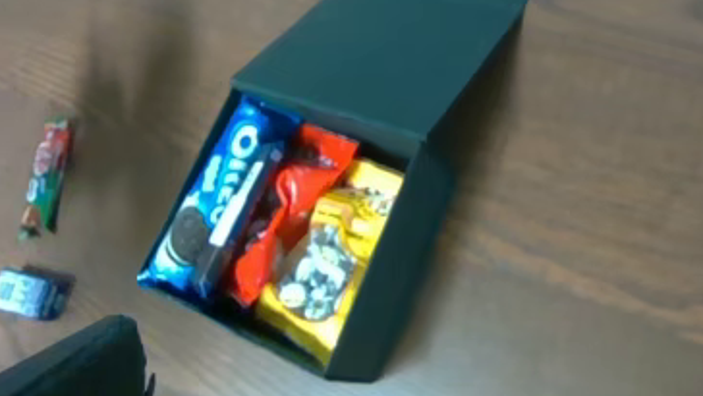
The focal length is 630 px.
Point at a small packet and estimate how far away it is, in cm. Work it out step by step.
Location: (186, 267)
Opposite edges: (173, 289), (277, 110)
Size in pixels = sqrt((277 - 173)^2 + (289 - 110)^2) = 207 px
True size: about 16.6 cm
Depth = focal length * true size / size in pixels = 630 * 16.6 / 207 = 50.5 cm
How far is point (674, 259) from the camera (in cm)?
45.0
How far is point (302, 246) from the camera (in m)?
0.504
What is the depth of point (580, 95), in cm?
52.3
